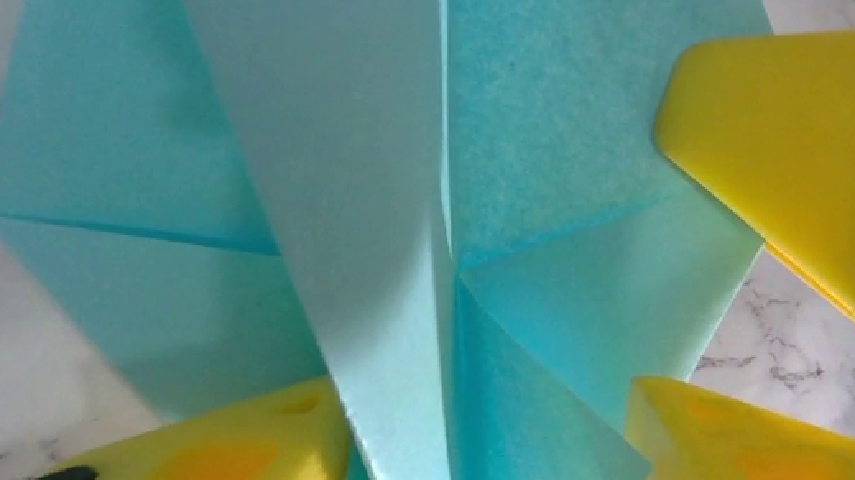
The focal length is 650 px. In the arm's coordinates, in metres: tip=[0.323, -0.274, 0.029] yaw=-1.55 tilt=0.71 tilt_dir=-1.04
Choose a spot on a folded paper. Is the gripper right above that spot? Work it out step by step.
Folded paper: pixel (564, 61)
Where the gripper would land: (490, 400)
Gap right in the image ≈ 0.017 m
Gap up in the image ≈ 0.051 m
Image right, in the arm's axes = (cos(yaw), sin(yaw)) = (cos(-1.55), sin(-1.55)) = (0.021, -1.000)
Image up, in the arm's axes = (-sin(yaw), cos(yaw)) = (1.000, 0.021)
Move = gap right × image right + gap up × image up = 0.017 × (0.021, -1.000) + 0.051 × (1.000, 0.021) = (0.051, -0.016) m
Target = tip + move = (0.323, -0.274) + (0.051, -0.016) = (0.374, -0.290) m
Length of the move = √(0.051² + (-0.016)²) = 0.053 m
Lined up (within 0.02 m)? 0.053 ≥ 0.02, so no
